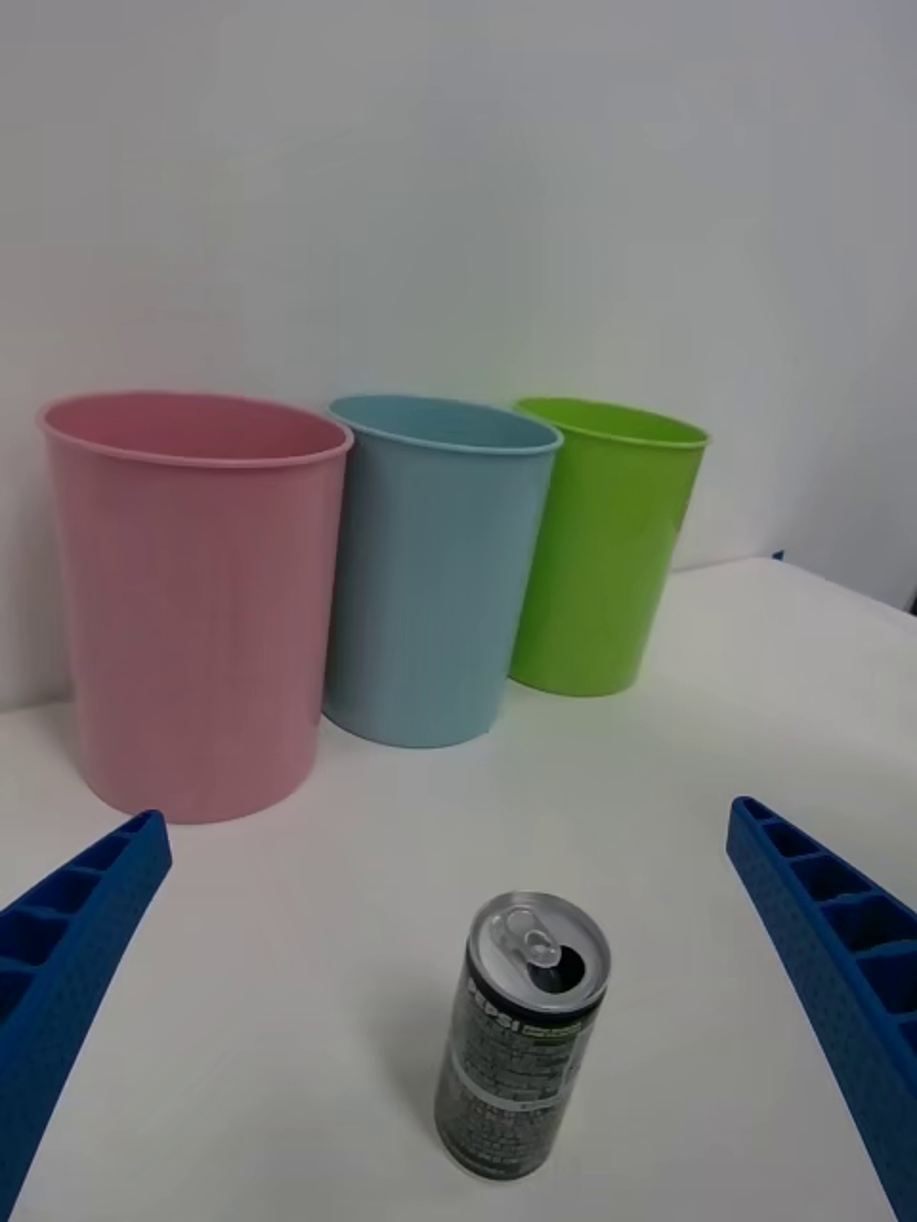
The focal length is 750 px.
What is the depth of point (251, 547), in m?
0.38
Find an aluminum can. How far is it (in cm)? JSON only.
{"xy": [520, 1041], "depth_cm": 25.7}
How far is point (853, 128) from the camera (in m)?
0.77
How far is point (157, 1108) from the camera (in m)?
0.30
